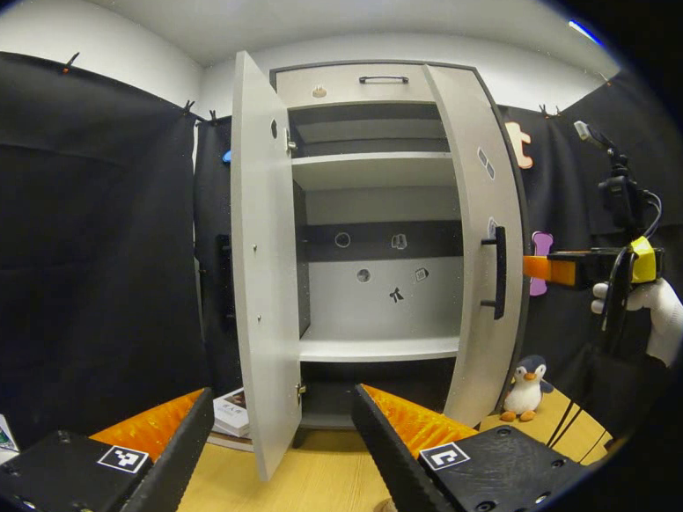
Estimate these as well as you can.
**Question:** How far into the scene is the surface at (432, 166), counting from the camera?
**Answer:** approximately 0.594 metres

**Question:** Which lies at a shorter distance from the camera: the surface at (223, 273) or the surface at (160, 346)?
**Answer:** the surface at (160, 346)

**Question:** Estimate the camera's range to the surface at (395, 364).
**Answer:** approximately 0.778 metres

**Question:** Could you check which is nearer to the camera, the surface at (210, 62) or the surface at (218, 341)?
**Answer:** the surface at (218, 341)

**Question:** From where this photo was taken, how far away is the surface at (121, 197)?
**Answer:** approximately 0.698 metres

